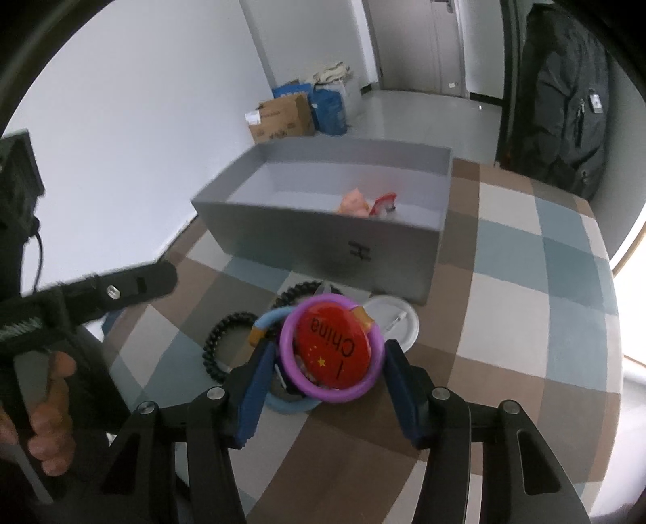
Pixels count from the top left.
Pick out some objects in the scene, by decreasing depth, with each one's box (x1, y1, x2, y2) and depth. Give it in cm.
blue bag: [311, 89, 347, 136], 107.0 cm
cardboard box: [245, 93, 315, 143], 89.6 cm
orange toy: [338, 188, 370, 217], 19.0 cm
red plastic toy: [369, 192, 396, 216], 18.4 cm
blue ring: [254, 306, 321, 414], 13.6 cm
gray box: [192, 136, 452, 304], 13.3 cm
red round badge: [294, 302, 371, 389], 11.1 cm

